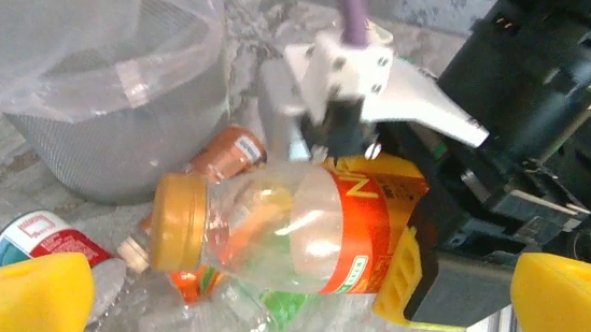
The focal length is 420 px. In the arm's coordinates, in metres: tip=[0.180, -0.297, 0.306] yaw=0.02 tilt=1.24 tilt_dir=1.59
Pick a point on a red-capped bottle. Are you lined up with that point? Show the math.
Red-capped bottle: pixel (26, 239)
Going straight down, the gripper lands: below the image
Offset right in the image ≈ -0.227 m
Offset up in the image ≈ 0.134 m
Image right, in the arm's axes = (cos(yaw), sin(yaw)) = (cos(0.02), sin(0.02)) = (1.000, 0.020)
Image up, in the arm's axes = (-sin(yaw), cos(yaw)) = (-0.020, 1.000)
Move = offset right × image right + offset up × image up = -0.227 × (1.000, 0.020) + 0.134 × (-0.020, 1.000) = (-0.230, 0.129) m
Goal = tip + move = (0.180, -0.297) + (-0.230, 0.129) = (-0.050, -0.168) m
Distance to move = √((-0.230)² + 0.129²) = 0.264 m
Lined up (within 0.02 m)? 0.264 ≥ 0.02, so no
